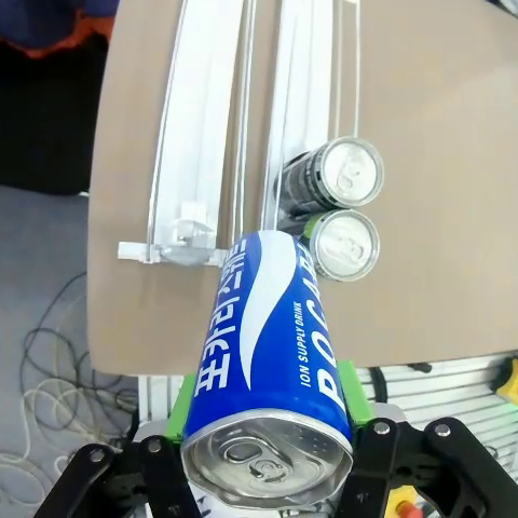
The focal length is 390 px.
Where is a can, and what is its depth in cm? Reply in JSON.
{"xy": [340, 175], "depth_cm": 28.8}
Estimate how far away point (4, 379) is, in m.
1.186
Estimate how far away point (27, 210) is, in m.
1.191
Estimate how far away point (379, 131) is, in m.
0.451
